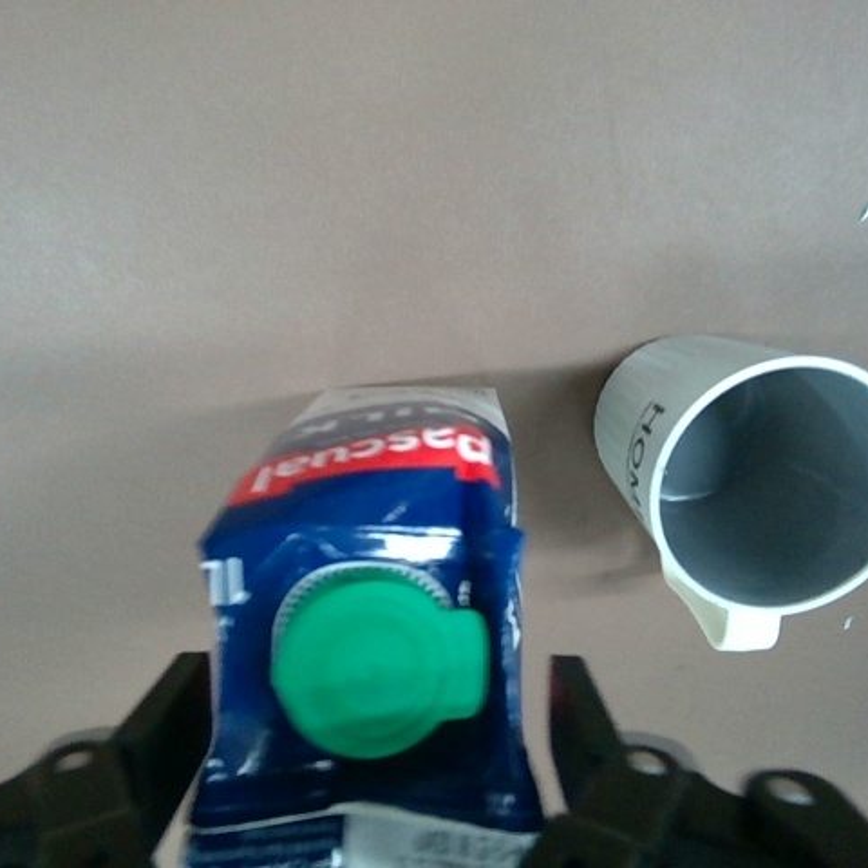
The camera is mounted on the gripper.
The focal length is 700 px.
### Where in the image do you see the blue-and-white milk, and how far from the camera (in centimetres)?
<371, 626>, 11.4 centimetres

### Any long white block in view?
No

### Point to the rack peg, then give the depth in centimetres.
I don't see any rack peg in this image.

